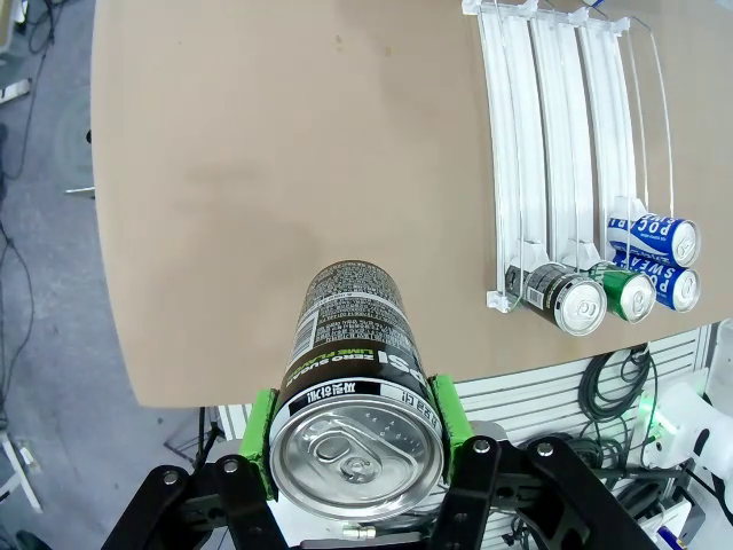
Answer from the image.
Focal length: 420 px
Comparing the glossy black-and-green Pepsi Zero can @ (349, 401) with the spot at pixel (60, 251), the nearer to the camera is the glossy black-and-green Pepsi Zero can @ (349, 401).
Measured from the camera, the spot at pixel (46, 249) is 125 cm away.
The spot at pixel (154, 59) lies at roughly 40 cm from the camera.
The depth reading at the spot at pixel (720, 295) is 53 cm.
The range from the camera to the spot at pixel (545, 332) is 51 cm.
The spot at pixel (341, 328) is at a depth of 15 cm.
